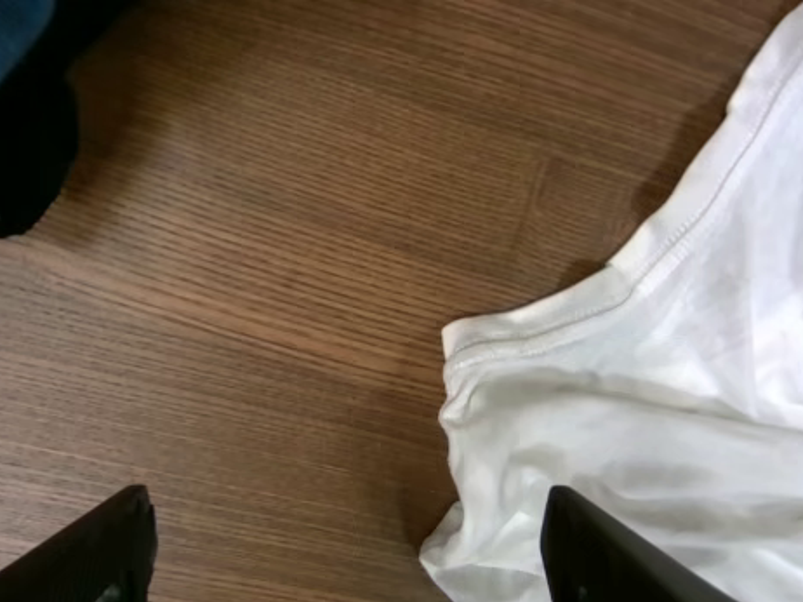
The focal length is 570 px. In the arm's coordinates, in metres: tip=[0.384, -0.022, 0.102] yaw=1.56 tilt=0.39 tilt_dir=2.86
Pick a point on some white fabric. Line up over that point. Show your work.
White fabric: at (690, 390)
Going straight down, the gripper lands at: (317, 381)
Offset right in the image ≈ 0.149 m
Offset up in the image ≈ -0.006 m
Image right, in the arm's axes = (cos(yaw), sin(yaw)) = (cos(1.56), sin(1.56)) = (0.011, 1.000)
Image up, in the arm's axes = (-sin(yaw), cos(yaw)) = (-1.000, 0.011)
Move = offset right * image right + offset up * image up = 0.149 * (0.011, 1.000) + (-0.006) * (-1.000, 0.011) = (0.008, 0.149) m
New position = tip + move = (0.384, -0.022) + (0.008, 0.149) = (0.392, 0.127) m
Distance to move = sqrt(0.008^2 + 0.149^2) = 0.149 m
Already lined up (within 0.02 m)? 0.149 >= 0.02, so no
